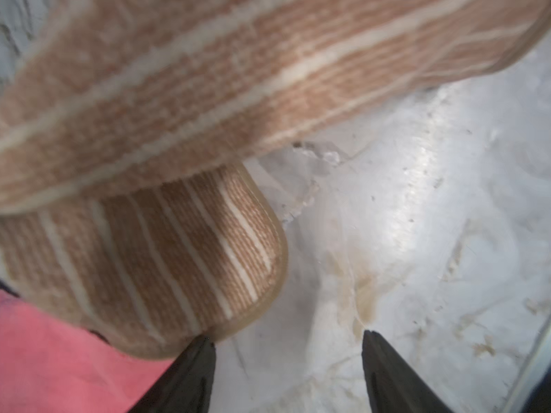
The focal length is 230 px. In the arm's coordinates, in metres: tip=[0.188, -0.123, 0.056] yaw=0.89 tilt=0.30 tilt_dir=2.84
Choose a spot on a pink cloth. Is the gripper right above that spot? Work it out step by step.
Pink cloth: at (57, 371)
Where the gripper would land: (299, 283)
Gap right in the picture ~ -0.152 m
Gap up in the picture ~ -0.055 m
Picture right, in the arm's axes = (cos(yaw), sin(yaw)) = (cos(0.89), sin(0.89)) = (0.629, 0.777)
Picture up, in the arm's axes = (-sin(yaw), cos(yaw)) = (-0.777, 0.629)
Move = gap right * picture right + gap up * picture up = -0.152 * (0.629, 0.777) + (-0.055) * (-0.777, 0.629) = (-0.053, -0.153) m
New position = tip + move = (0.188, -0.123) + (-0.053, -0.153) = (0.135, -0.276) m
Distance to move = sqrt((-0.053)**2 + (-0.153)**2) = 0.162 m
Lined up (within 0.02 m)? 0.162 >= 0.02, so no
